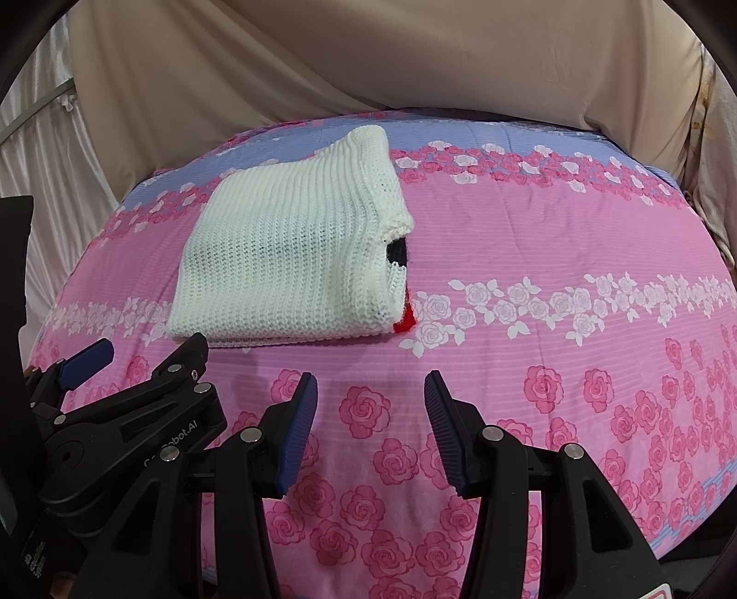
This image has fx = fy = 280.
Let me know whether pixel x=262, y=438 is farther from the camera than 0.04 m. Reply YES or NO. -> YES.
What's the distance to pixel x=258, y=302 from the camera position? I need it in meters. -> Approx. 0.212 m.
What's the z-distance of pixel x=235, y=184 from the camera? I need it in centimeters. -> Approx. 27.6 cm.
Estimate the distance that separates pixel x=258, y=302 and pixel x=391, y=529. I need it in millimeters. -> Approx. 194 mm.
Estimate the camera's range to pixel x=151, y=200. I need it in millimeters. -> Approx. 489 mm.
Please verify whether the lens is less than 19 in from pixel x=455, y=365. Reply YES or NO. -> YES.
